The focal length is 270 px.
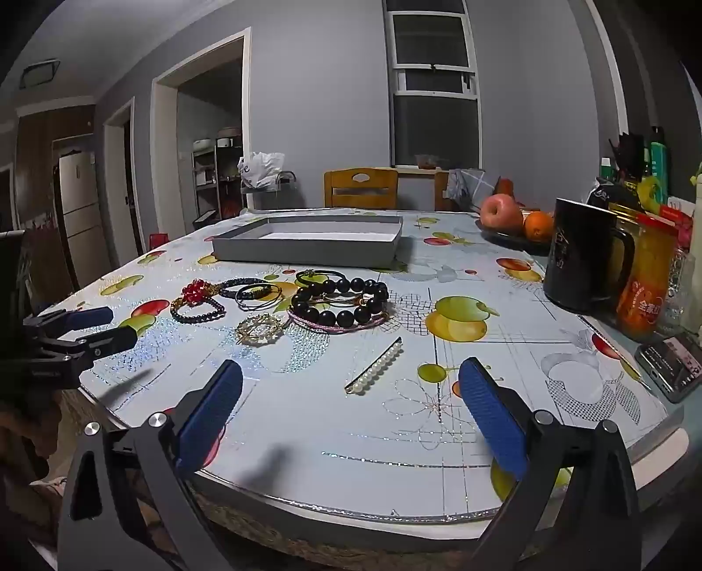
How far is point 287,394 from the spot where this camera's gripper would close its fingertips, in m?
0.054

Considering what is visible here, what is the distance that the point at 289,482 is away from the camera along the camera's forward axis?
0.099 metres

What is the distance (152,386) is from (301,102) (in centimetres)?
171.6

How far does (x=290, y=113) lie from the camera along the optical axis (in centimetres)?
140.3

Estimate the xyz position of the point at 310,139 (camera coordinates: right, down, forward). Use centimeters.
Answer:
(-22.4, -90.0, 144.8)

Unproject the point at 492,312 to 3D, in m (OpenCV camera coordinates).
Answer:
(0.141, 0.024, 0.236)

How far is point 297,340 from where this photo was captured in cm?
21.0

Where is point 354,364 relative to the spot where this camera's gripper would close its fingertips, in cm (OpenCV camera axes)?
(0.3, 1.6, 5.3)

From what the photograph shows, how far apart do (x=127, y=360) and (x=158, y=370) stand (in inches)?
1.77

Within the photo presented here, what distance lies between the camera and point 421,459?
4.29 inches

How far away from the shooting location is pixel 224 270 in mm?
373

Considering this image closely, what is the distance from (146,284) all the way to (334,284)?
12.02 inches

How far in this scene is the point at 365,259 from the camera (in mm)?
350

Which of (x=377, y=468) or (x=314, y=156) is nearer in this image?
(x=377, y=468)

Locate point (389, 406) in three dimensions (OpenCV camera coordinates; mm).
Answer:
(24, 68, 144)

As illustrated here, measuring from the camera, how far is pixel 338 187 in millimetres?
1445

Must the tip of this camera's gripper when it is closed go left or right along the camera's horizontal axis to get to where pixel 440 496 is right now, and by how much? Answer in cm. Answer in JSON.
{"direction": "right", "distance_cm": 4.0}

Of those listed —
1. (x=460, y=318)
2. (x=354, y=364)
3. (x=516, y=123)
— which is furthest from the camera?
(x=516, y=123)

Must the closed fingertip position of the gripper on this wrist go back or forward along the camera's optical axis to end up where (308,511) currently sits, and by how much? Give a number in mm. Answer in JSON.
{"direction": "back", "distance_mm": 45}

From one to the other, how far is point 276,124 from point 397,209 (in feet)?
3.107

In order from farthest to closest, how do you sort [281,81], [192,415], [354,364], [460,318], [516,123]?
[281,81], [516,123], [460,318], [354,364], [192,415]

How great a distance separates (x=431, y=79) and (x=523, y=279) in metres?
1.556

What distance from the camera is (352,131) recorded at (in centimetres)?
137.6

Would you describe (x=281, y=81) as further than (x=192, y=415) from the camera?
Yes

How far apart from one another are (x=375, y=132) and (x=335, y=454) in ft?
5.175

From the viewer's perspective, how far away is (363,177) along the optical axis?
55.44 inches

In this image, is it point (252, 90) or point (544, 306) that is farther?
point (252, 90)
